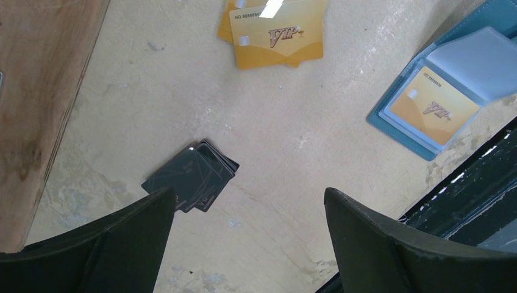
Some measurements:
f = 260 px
fingertips to the gold card seen at <431, 105>, forward component along the gripper's axis only?
a: 13.8 cm b: 9.5 cm
a
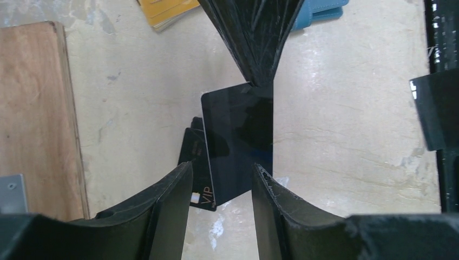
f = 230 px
fingertips to the thin credit card seen at <193, 153>, forward component along the gripper's axis only?
a: 7.5 cm b: 1.8 cm c: 3.6 cm
a
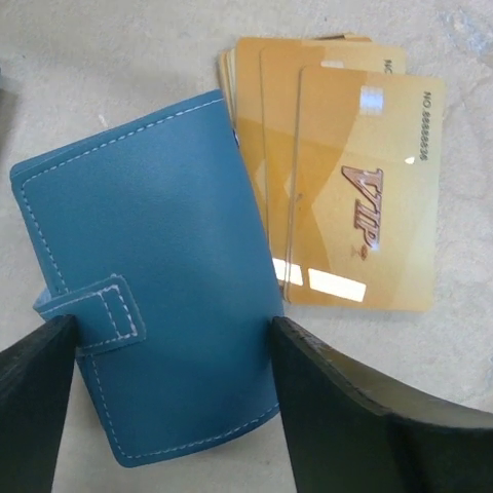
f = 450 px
fingertips to the card holder seen at <138, 204>, forward component along the gripper's axis only?
a: 20.5 cm b: 9.5 cm c: 4.4 cm d: 2.1 cm
d
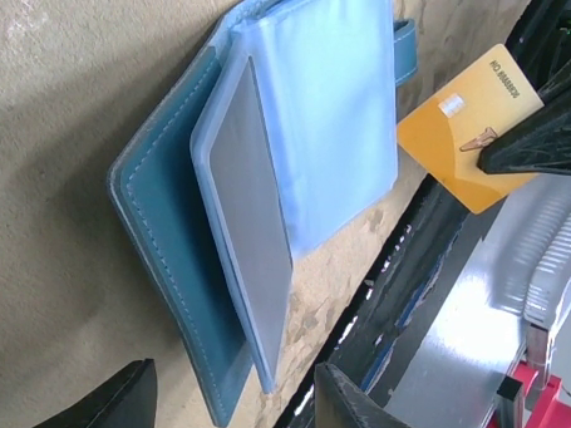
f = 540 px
fingertips to the orange-gold card seen at <487, 99>, forward component along the gripper's axis only?
a: 7.5 cm b: 12.6 cm
b
